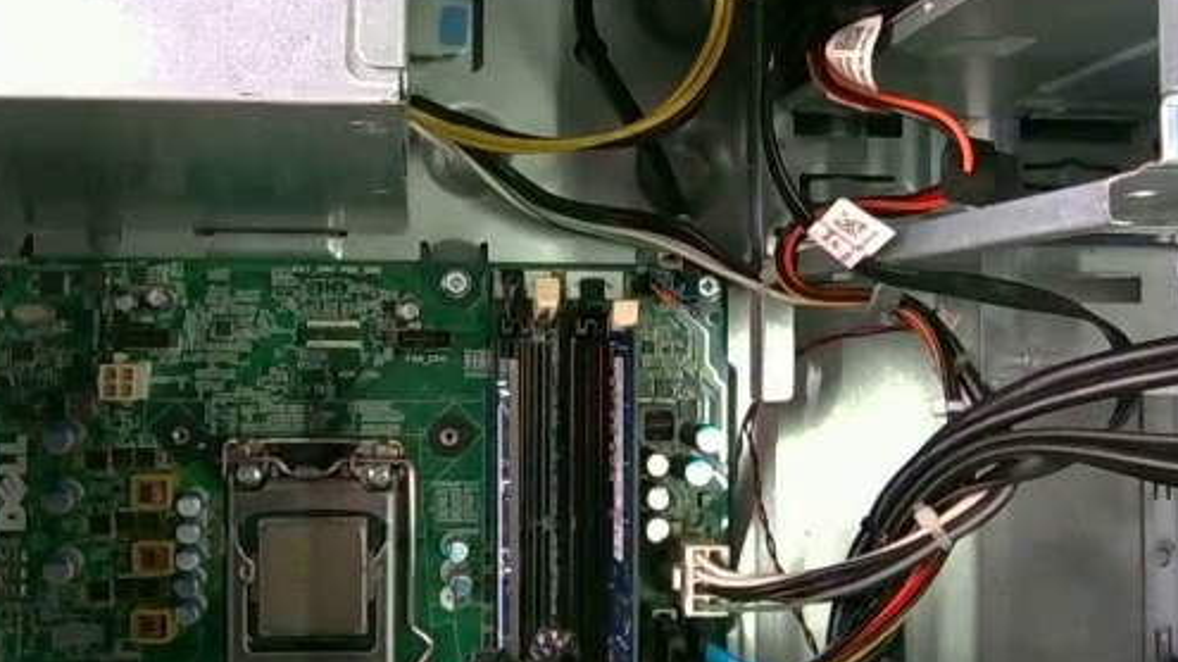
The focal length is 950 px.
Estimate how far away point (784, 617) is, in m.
0.278
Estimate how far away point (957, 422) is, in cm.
22.5
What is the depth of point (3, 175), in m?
0.185
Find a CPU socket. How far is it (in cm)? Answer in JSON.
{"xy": [322, 510], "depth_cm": 26.0}
